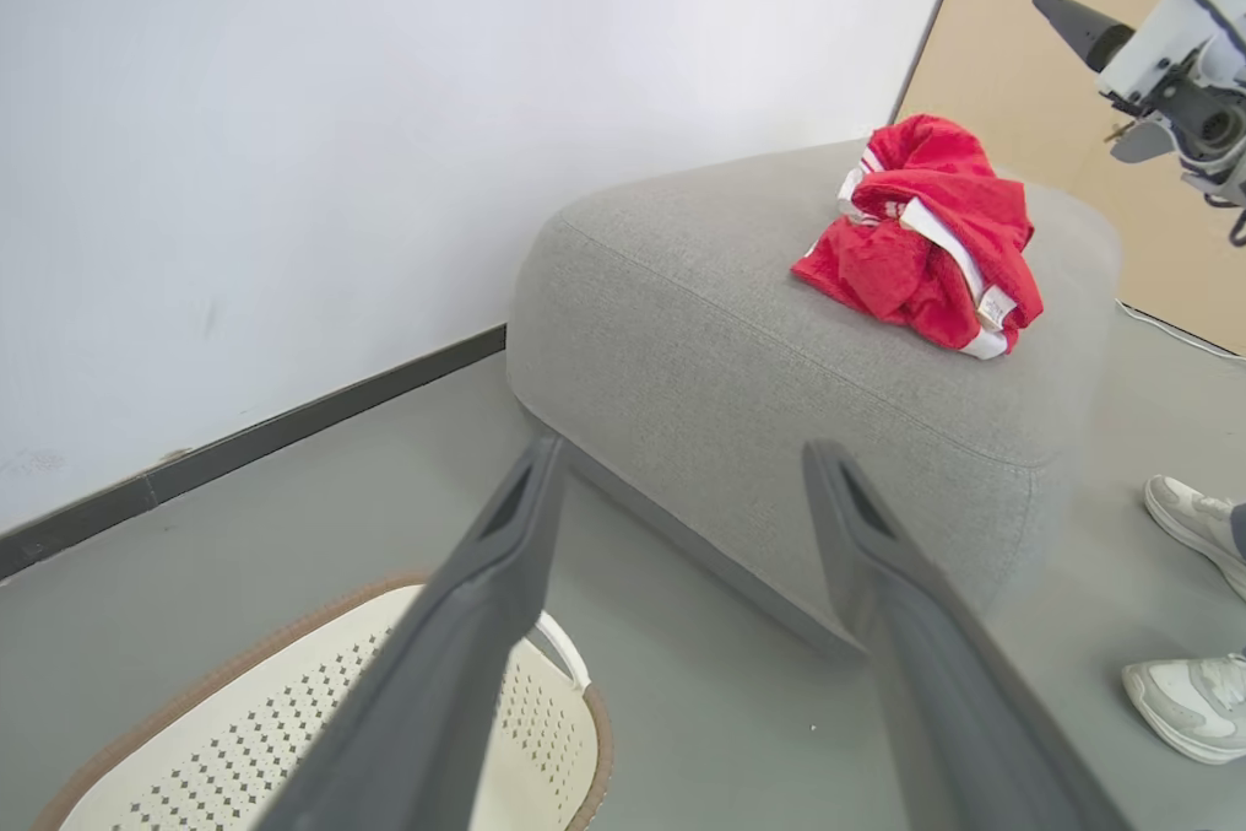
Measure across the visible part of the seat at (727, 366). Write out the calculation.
Physical span ≈ 55.4 cm
Endpoints: (510, 313), (1086, 456)
Span in the image = √((1086 - 510)² + (456 - 313)²) = 593 px
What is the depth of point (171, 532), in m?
0.587
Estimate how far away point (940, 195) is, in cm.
46.3
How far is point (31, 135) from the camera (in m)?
0.396
